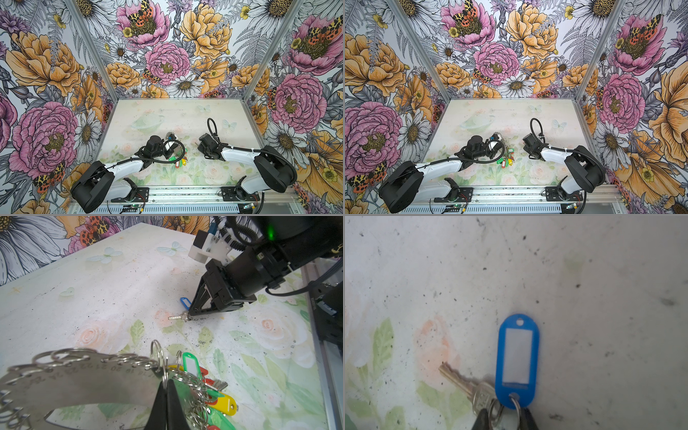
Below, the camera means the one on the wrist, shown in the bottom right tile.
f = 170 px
- Is the camera more than 40 mm away from pixel (490, 231)?
- Yes.
- Has the blue tag near (517, 359) got more than 44 mm of space between it and the camera?
- Yes.
- Can you tell how far the small silvery key near (465, 383) is from the camera? Tell me briefly.
- About 113 mm from the camera.
